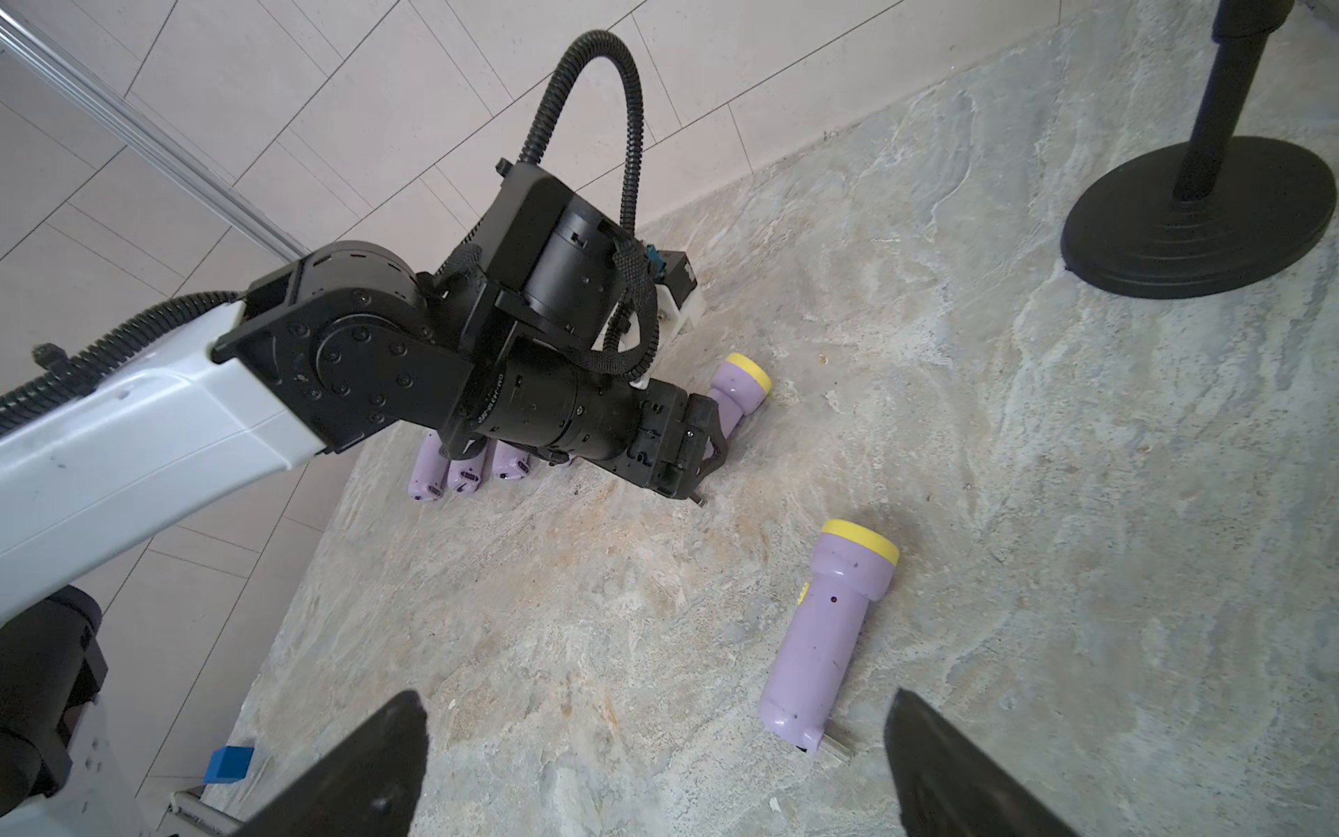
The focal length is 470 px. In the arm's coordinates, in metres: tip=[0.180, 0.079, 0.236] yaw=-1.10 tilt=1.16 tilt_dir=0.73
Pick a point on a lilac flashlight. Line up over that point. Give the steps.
Lilac flashlight: pixel (853, 559)
Where the gripper would land: (869, 773)
Error right in the image: about 0.023 m (measured parallel to the ground, though from here the point appears left of the landing spot)
Error up in the image: about 0.096 m
Image right, in the arm's axes = (cos(yaw), sin(yaw)) = (cos(-1.10), sin(-1.10)) = (0.454, -0.891)
Image up, in the arm's axes = (-sin(yaw), cos(yaw)) = (0.891, 0.454)
Move = error right * image right + error up * image up = 0.023 * (0.454, -0.891) + 0.096 * (0.891, 0.454) = (0.096, 0.023) m
New position = tip + move = (0.180, 0.079) + (0.096, 0.023) = (0.276, 0.102) m
Distance to move = sqrt(0.096^2 + 0.023^2) = 0.099 m
Lined up before moving (within 0.02 m)? 0.099 >= 0.02, so no
